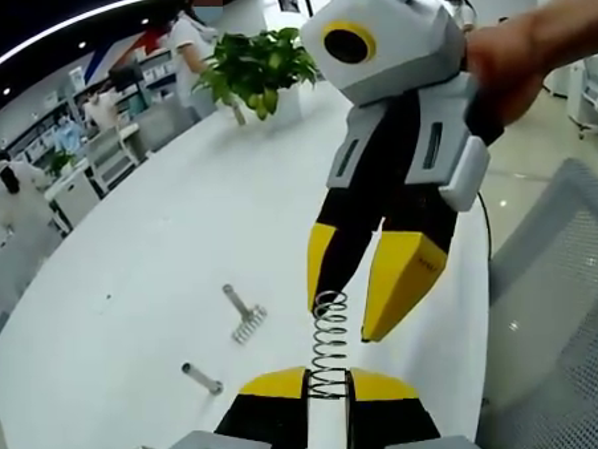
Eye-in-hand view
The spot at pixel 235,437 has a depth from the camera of 6 cm.
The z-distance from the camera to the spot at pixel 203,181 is 68 cm.
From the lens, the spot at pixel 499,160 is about 178 cm away.
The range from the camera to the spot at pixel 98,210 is 84 cm.
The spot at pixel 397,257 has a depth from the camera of 10 cm.
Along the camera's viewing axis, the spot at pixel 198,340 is 31 cm out.
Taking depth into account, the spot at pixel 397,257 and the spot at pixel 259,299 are 26 cm apart.
